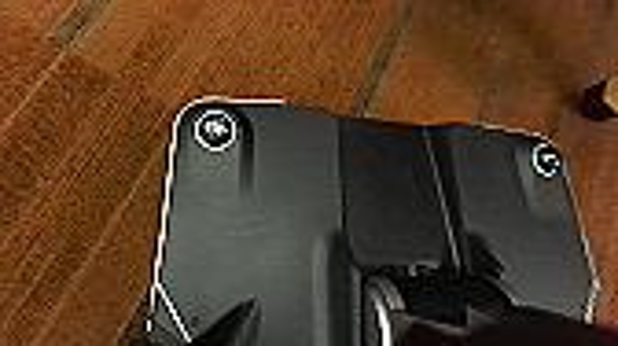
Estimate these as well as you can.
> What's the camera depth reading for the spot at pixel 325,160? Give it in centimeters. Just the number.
46.7
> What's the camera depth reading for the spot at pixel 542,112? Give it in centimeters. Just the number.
97.3
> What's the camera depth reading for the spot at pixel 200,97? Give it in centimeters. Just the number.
72.5
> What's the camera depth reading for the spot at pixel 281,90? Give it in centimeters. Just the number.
77.6
